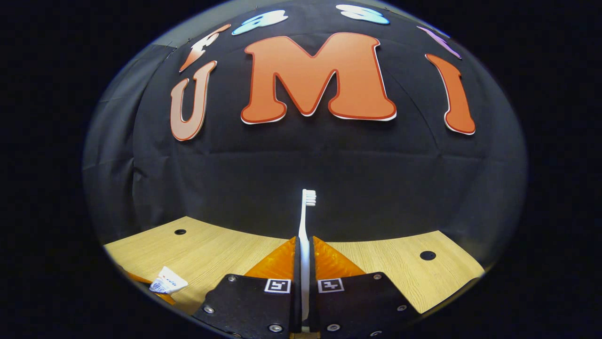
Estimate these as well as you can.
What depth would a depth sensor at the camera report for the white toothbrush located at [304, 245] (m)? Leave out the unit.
0.124
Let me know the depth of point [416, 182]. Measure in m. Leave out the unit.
0.295
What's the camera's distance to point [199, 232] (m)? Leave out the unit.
0.414
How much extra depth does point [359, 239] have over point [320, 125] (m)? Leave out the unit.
0.072
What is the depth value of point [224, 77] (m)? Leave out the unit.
0.308
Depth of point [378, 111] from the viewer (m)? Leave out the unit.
0.268
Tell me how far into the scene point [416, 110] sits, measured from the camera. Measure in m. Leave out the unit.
0.240
